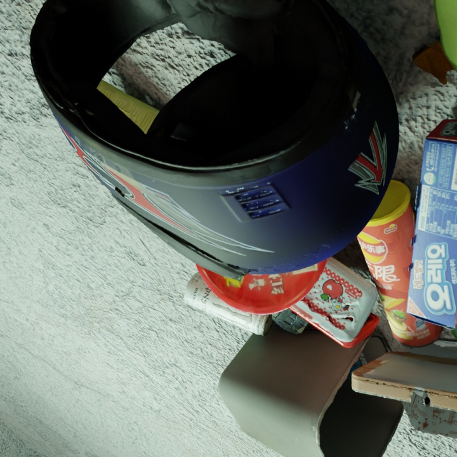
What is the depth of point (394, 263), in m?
0.65
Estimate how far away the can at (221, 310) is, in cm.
93.9
